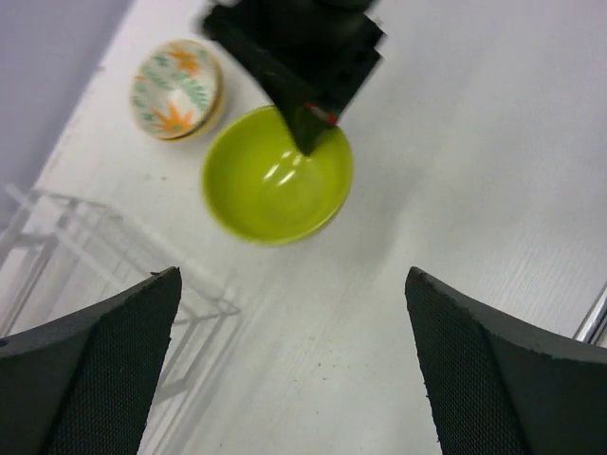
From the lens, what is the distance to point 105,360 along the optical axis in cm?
9.0

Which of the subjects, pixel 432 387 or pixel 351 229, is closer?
pixel 432 387

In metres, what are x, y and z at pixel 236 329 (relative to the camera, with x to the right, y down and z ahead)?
(-0.087, 0.118, 0.439)

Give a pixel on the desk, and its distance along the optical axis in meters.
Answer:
(474, 191), 0.380 meters

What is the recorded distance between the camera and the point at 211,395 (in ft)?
1.443

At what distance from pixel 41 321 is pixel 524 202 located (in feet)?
2.091

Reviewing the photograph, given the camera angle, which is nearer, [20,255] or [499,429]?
[499,429]

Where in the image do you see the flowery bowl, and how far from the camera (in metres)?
[174,88], 0.472 metres

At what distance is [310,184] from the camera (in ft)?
1.012

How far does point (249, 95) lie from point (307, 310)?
27.6 centimetres

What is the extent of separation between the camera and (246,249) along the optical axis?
1.466ft

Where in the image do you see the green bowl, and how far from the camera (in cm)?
(274, 185), 31.5 cm

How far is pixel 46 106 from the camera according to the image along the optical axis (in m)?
0.537

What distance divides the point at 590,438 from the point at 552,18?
0.456 meters

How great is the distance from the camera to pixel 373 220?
0.407 meters

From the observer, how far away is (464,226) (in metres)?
0.380

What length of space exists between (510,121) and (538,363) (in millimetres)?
377

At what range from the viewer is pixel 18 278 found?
0.529 m

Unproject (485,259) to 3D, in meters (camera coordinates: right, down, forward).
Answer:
(0.177, 0.029, 0.371)

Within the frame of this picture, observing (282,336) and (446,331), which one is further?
(282,336)
